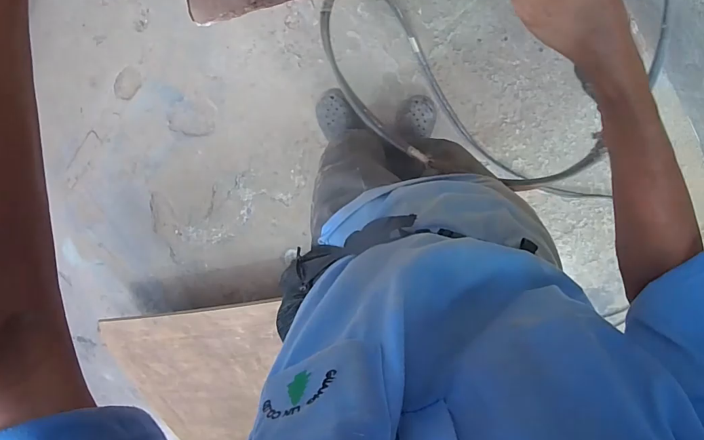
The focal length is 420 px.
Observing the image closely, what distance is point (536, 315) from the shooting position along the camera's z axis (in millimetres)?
275

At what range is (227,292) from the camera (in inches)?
59.78

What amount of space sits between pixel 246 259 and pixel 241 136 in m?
0.450

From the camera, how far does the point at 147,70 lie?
1.181m

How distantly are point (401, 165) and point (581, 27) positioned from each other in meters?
0.832

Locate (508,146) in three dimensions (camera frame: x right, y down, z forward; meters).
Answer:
(0.484, -0.221, 1.211)

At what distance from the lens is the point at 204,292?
59.84 inches

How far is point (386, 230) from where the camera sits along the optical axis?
0.475 m

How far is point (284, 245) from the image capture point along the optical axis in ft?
4.664

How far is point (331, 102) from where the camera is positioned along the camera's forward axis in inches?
45.26

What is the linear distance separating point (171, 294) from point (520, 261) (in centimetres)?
150.2

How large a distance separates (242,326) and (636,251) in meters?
1.160

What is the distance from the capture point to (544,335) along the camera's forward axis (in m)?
0.251

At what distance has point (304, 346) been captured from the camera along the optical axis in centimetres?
29.4

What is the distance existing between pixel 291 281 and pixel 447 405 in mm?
381

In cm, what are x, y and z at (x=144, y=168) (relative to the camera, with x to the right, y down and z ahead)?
(-72.5, -16.2, 132.3)

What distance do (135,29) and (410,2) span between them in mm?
878

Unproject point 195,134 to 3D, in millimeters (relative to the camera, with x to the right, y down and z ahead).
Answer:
(-507, -265, 1257)
